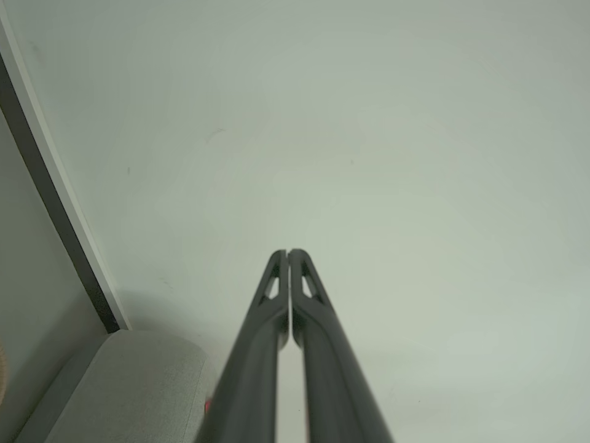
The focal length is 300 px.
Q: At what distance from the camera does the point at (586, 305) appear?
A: 74.7 cm
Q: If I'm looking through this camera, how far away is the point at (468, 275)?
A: 70.0 cm
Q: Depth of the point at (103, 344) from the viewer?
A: 61.8 cm
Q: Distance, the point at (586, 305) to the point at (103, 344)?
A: 115.9 cm
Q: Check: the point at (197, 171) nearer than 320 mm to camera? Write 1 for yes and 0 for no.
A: 0
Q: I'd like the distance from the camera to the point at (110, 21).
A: 43.7 cm
